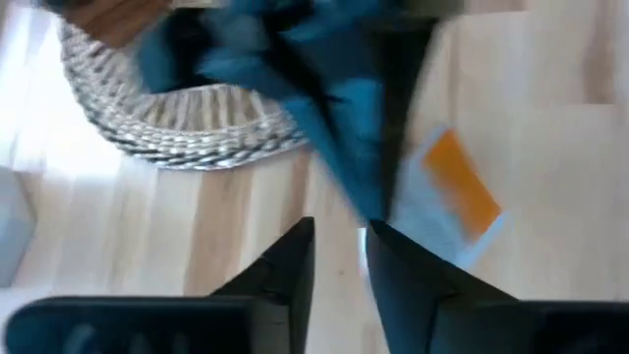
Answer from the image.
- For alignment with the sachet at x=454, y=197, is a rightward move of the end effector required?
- yep
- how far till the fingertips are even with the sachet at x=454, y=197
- 0.075 metres.
